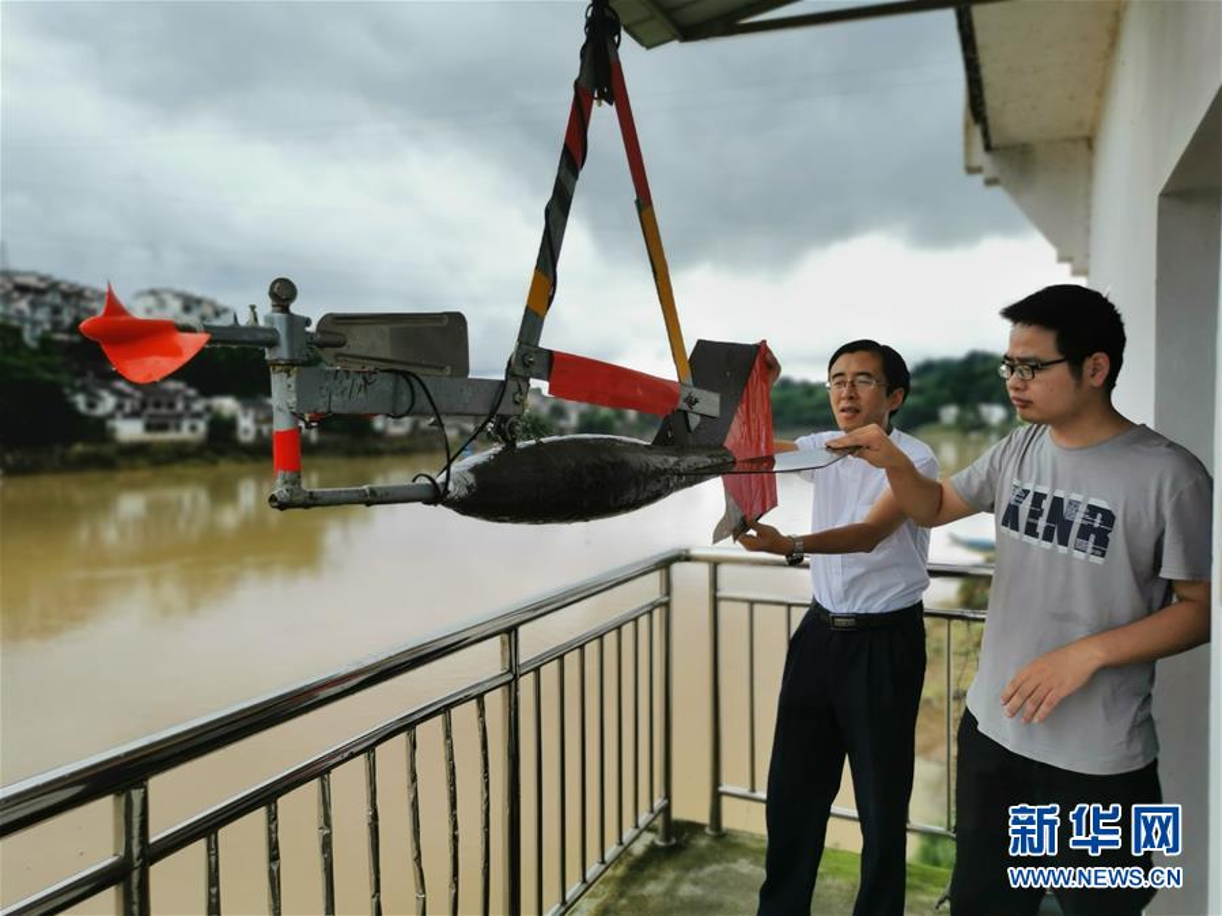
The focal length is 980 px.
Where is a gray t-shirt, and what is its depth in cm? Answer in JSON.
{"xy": [1084, 578], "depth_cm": 192.6}
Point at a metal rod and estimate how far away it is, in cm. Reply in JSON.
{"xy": [311, 771], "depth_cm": 186.0}
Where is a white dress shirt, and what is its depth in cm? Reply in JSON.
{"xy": [851, 507], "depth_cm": 249.2}
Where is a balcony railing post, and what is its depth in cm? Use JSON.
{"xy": [666, 714], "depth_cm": 351.2}
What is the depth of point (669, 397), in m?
1.898
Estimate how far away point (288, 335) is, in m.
1.357
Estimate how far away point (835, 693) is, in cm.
241.4
